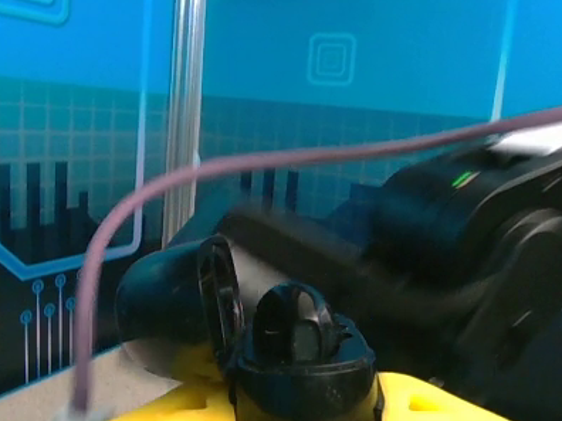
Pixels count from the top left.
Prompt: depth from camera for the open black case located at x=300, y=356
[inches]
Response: The camera is 2.9 in from the open black case located at x=300, y=356.

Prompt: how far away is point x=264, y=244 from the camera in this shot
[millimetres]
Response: It's about 181 mm away.

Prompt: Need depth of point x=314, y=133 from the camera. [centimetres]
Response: Point x=314, y=133 sits about 84.2 cm away.

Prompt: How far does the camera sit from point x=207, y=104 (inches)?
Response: Close to 36.7 in.

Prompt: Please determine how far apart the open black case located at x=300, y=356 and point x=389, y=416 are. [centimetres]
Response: It comes to 1.6 cm.

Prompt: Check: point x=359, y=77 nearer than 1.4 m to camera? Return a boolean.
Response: true

